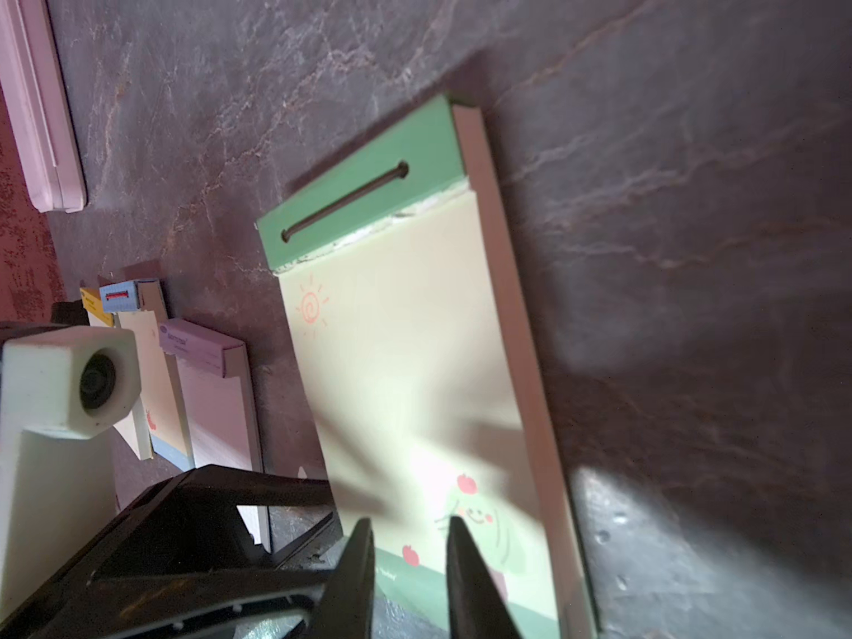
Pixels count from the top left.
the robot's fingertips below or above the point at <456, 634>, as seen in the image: above
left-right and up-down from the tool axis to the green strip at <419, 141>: right: 3 mm / up: 85 mm
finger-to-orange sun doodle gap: 78 mm
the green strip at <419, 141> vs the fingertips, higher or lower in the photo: higher
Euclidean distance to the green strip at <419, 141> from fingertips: 93 mm
